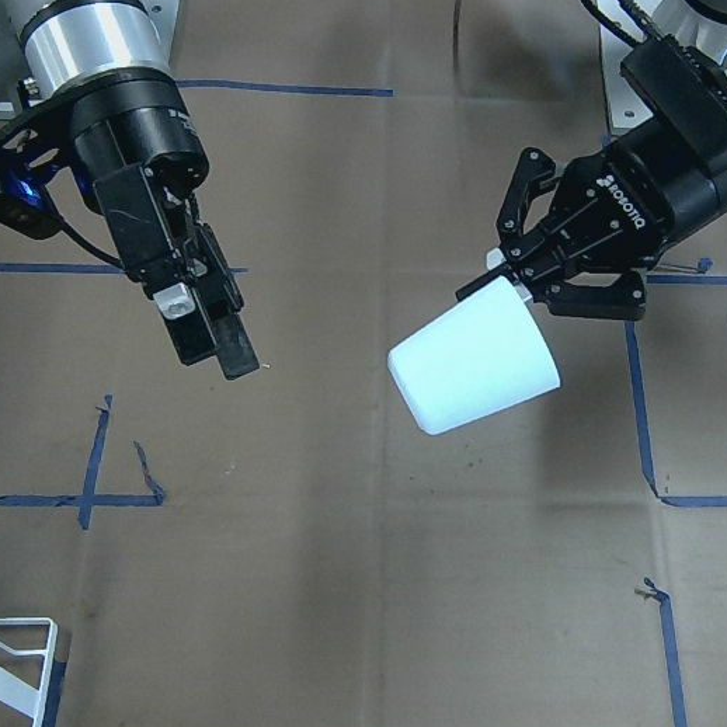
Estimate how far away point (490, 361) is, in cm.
56.2
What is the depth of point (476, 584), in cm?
81.9
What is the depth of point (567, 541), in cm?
84.3
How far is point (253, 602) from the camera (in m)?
0.801
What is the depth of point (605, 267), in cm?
58.6
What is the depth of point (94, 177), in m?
0.548
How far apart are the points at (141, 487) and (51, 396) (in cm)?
13.2
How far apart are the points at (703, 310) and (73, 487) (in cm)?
61.1
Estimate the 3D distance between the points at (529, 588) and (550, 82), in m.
0.577
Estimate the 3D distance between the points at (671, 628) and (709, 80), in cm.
47.3
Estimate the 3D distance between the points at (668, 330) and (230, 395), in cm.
42.2
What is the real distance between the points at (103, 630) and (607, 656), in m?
0.409
